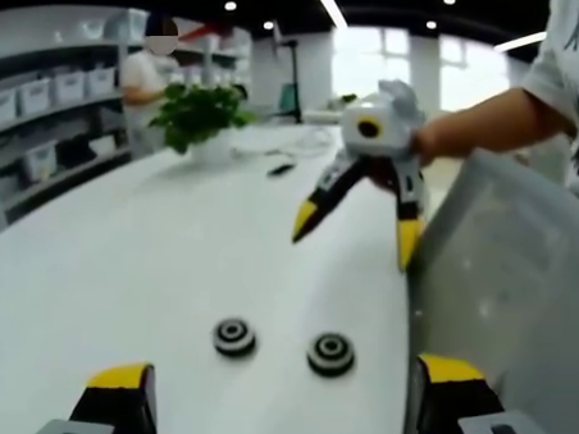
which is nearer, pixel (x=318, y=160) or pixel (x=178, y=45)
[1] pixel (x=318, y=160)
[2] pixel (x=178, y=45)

[1]

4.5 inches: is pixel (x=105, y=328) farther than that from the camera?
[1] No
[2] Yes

[2]

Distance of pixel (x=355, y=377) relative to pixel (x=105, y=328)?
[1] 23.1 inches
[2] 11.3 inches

[2]

